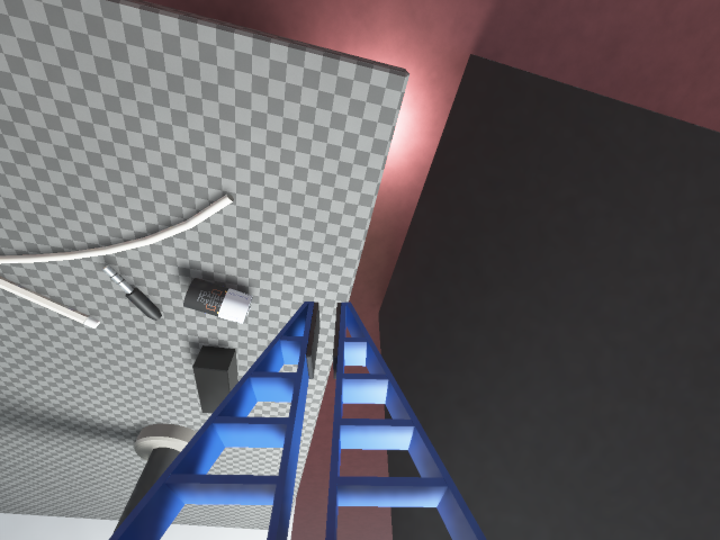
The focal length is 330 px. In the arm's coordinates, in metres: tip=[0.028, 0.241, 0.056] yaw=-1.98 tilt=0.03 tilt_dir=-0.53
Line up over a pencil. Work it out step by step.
Pencil: pixel (47, 303)
Where the gripper would land: (342, 180)
Gap right in the image ~ -0.267 m
Gap up in the image ~ -0.119 m
Image right, in the arm's axes = (cos(yaw), sin(yaw)) = (cos(-1.98), sin(-1.98)) = (-0.398, -0.917)
Image up, in the arm's axes = (-sin(yaw), cos(yaw)) = (0.917, -0.398)
Move = gap right * image right + gap up * image up = -0.267 * (-0.398, -0.917) + (-0.119) * (0.917, -0.398) = (-0.003, 0.292) m
Goal = tip + move = (0.028, 0.241) + (-0.003, 0.292) = (0.025, 0.533) m
Distance to move = sqrt((-0.003)**2 + 0.292**2) = 0.292 m
Lined up before moving (within 0.02 m)? 0.292 >= 0.02, so no
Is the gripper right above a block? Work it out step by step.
Block: pixel (215, 376)
Where the gripper would land: (342, 180)
Gap right in the image ~ -0.127 m
Gap up in the image ~ -0.195 m
Image right, in the arm's axes = (cos(yaw), sin(yaw)) = (cos(-1.98), sin(-1.98)) = (-0.398, -0.917)
Image up, in the arm's axes = (-sin(yaw), cos(yaw)) = (0.917, -0.398)
Move = gap right * image right + gap up * image up = -0.127 * (-0.398, -0.917) + (-0.195) * (0.917, -0.398) = (-0.128, 0.194) m
Goal = tip + move = (0.028, 0.241) + (-0.128, 0.194) = (-0.100, 0.435) m
Distance to move = sqrt((-0.128)**2 + 0.194**2) = 0.232 m
Lined up (within 0.02 m)? 0.232 >= 0.02, so no
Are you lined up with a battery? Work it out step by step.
Battery: pixel (217, 300)
Where the gripper would land: (342, 180)
Gap right in the image ~ -0.104 m
Gap up in the image ~ -0.097 m
Image right, in the arm's axes = (cos(yaw), sin(yaw)) = (cos(-1.98), sin(-1.98)) = (-0.398, -0.917)
Image up, in the arm's axes = (-sin(yaw), cos(yaw)) = (0.917, -0.398)
Move = gap right * image right + gap up * image up = -0.104 * (-0.398, -0.917) + (-0.097) * (0.917, -0.398) = (-0.048, 0.134) m
Goal = tip + move = (0.028, 0.241) + (-0.048, 0.134) = (-0.020, 0.375) m
Distance to move = sqrt((-0.048)**2 + 0.134**2) = 0.142 m
Lined up (within 0.02 m)? 0.142 >= 0.02, so no
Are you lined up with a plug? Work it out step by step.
Plug: pixel (134, 295)
Where the gripper would land: (342, 180)
Gap right in the image ~ -0.181 m
Gap up in the image ~ -0.105 m
Image right, in the arm's axes = (cos(yaw), sin(yaw)) = (cos(-1.98), sin(-1.98)) = (-0.398, -0.917)
Image up, in the arm's axes = (-sin(yaw), cos(yaw)) = (0.917, -0.398)
Move = gap right * image right + gap up * image up = -0.181 * (-0.398, -0.917) + (-0.105) * (0.917, -0.398) = (-0.024, 0.208) m
Goal = tip + move = (0.028, 0.241) + (-0.024, 0.208) = (0.004, 0.449) m
Distance to move = sqrt((-0.024)**2 + 0.208**2) = 0.209 m
Lined up (within 0.02 m)? 0.209 >= 0.02, so no
